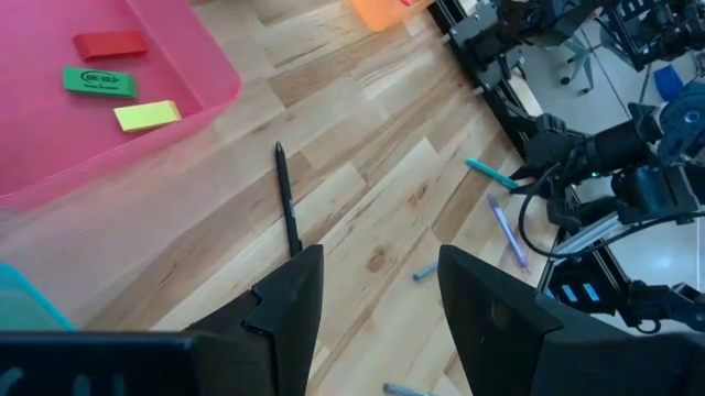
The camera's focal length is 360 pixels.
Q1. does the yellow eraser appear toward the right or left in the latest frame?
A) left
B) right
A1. A)

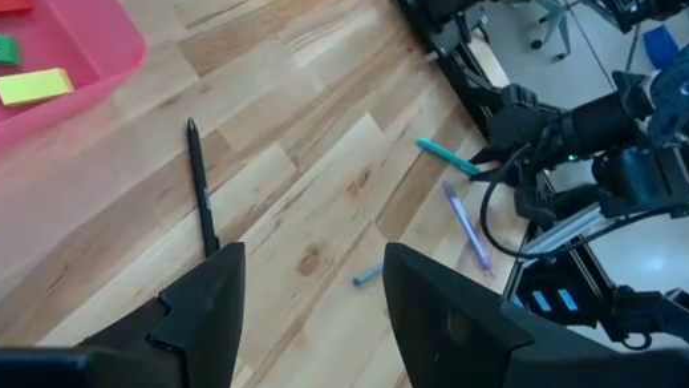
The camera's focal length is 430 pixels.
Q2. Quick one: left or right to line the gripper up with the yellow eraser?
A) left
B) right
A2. A)

